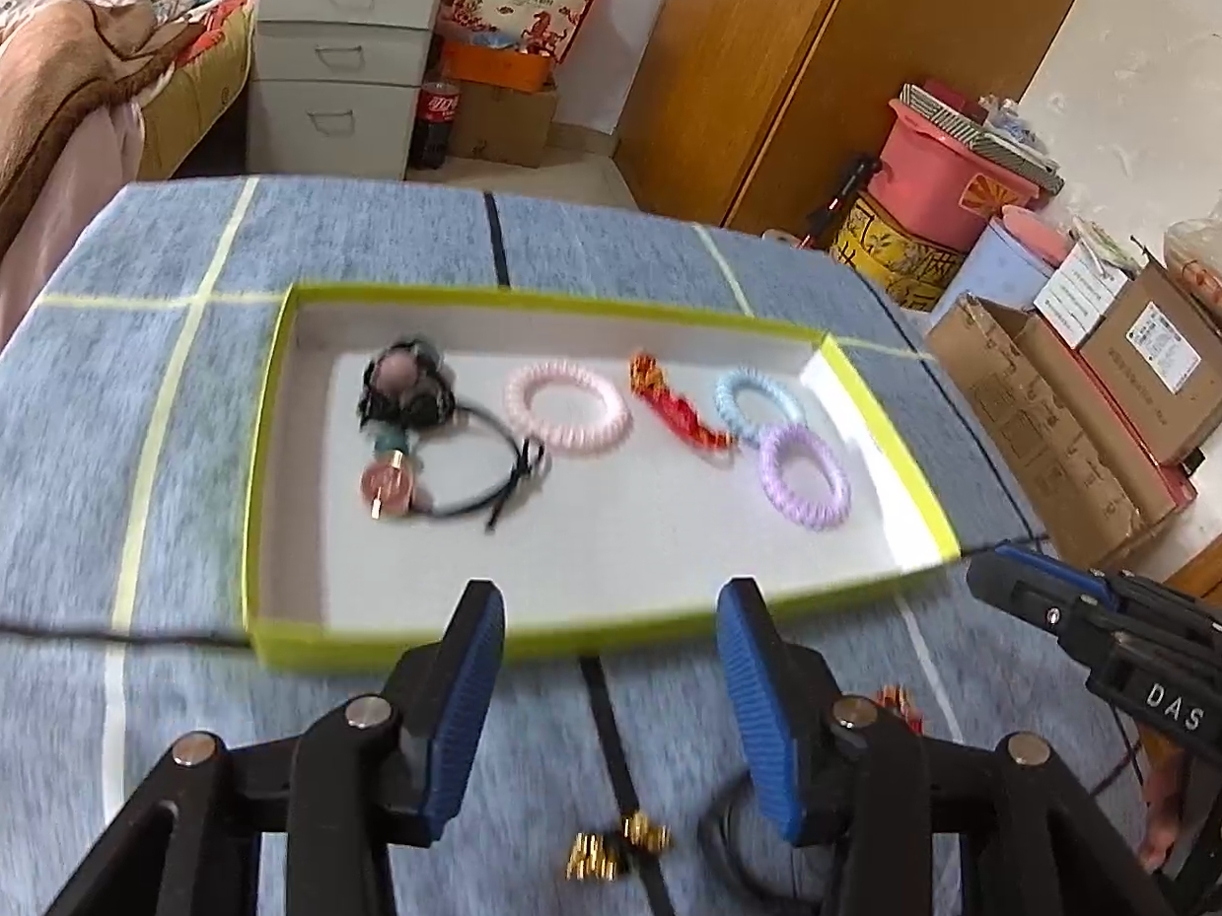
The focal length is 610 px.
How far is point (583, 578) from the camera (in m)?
0.212
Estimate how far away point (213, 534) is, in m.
0.172
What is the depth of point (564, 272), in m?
0.335
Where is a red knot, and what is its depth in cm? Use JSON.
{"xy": [675, 410], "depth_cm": 27.3}
